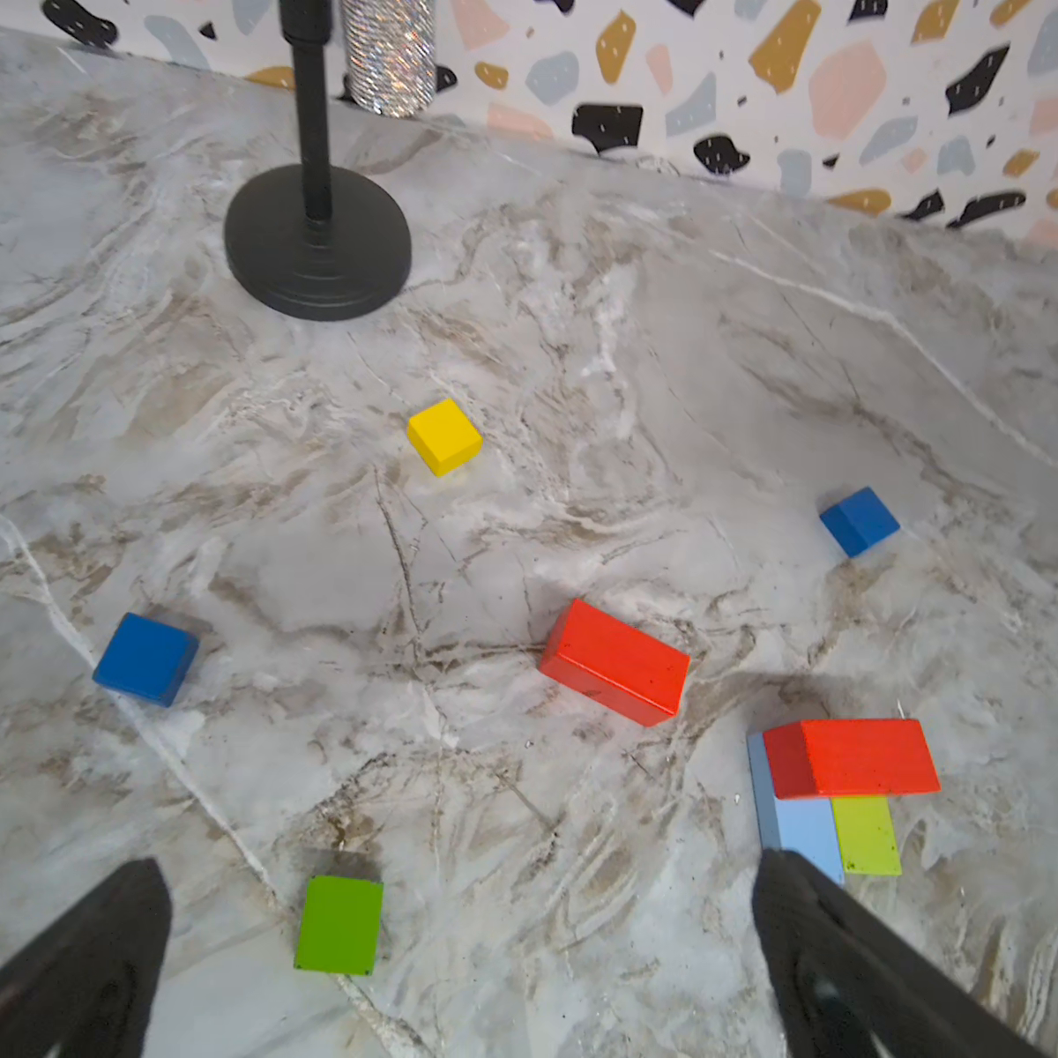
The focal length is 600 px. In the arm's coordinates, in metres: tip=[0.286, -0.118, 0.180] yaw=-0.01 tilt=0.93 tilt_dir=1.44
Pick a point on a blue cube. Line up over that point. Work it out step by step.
Blue cube: at (150, 651)
Where the gripper would land: (389, 882)
Gap right in the picture ≈ -0.107 m
Gap up in the picture ≈ 0.084 m
Picture right, in the arm's axes = (cos(yaw), sin(yaw)) = (cos(-0.01), sin(-0.01)) = (1.000, -0.010)
Picture up, in the arm's axes = (-sin(yaw), cos(yaw)) = (0.010, 1.000)
Move = gap right · picture right + gap up · picture up = -0.107 · (1.000, -0.010) + 0.084 · (0.010, 1.000) = (-0.106, 0.085) m
Target = tip + move = (0.286, -0.118) + (-0.106, 0.085) = (0.180, -0.033) m
Length of the move = √((-0.106)² + 0.085²) = 0.136 m
Lined up before the move (within 0.02 m)? 0.136 ≥ 0.02, so no
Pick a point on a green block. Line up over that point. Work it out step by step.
Green block: at (344, 901)
Where the gripper would land: (389, 882)
Gap right in the picture ≈ -0.018 m
Gap up in the picture ≈ -0.005 m
Picture right, in the arm's axes = (cos(yaw), sin(yaw)) = (cos(-0.01), sin(-0.01)) = (1.000, -0.010)
Picture up, in the arm's axes = (-sin(yaw), cos(yaw)) = (0.010, 1.000)
Move = gap right · picture right + gap up · picture up = -0.018 · (1.000, -0.010) + (-0.005) · (0.010, 1.000) = (-0.018, -0.005) m
Target = tip + move = (0.286, -0.118) + (-0.018, -0.005) = (0.268, -0.123) m
Length of the move = √((-0.018)² + (-0.005)²) = 0.019 m
Lined up before the move (within 0.02 m)? 0.019 < 0.02, so yes
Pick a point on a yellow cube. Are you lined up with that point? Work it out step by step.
Yellow cube: at (443, 435)
Where the gripper would land: (389, 882)
Gap right in the picture ≈ 0.017 m
Gap up in the picture ≈ 0.202 m
Picture right, in the arm's axes = (cos(yaw), sin(yaw)) = (cos(-0.01), sin(-0.01)) = (1.000, -0.010)
Picture up, in the arm's axes = (-sin(yaw), cos(yaw)) = (0.010, 1.000)
Move = gap right · picture right + gap up · picture up = 0.017 · (1.000, -0.010) + 0.202 · (0.010, 1.000) = (0.019, 0.202) m
Target = tip + move = (0.286, -0.118) + (0.019, 0.202) = (0.305, 0.084) m
Length of the move = √(0.019² + 0.202²) = 0.203 m
Lined up (within 0.02 m)? 0.203 ≥ 0.02, so no
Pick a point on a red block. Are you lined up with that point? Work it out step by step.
Red block: at (602, 655)
Where the gripper would land: (389, 882)
Gap right in the picture ≈ 0.090 m
Gap up in the picture ≈ 0.086 m
Picture right, in the arm's axes = (cos(yaw), sin(yaw)) = (cos(-0.01), sin(-0.01)) = (1.000, -0.010)
Picture up, in the arm's axes = (-sin(yaw), cos(yaw)) = (0.010, 1.000)
Move = gap right · picture right + gap up · picture up = 0.090 · (1.000, -0.010) + 0.086 · (0.010, 1.000) = (0.091, 0.085) m
Target = tip + move = (0.286, -0.118) + (0.091, 0.085) = (0.377, -0.033) m
Length of the move = √(0.091² + 0.085²) = 0.125 m
Lined up (within 0.02 m)? 0.125 ≥ 0.02, so no
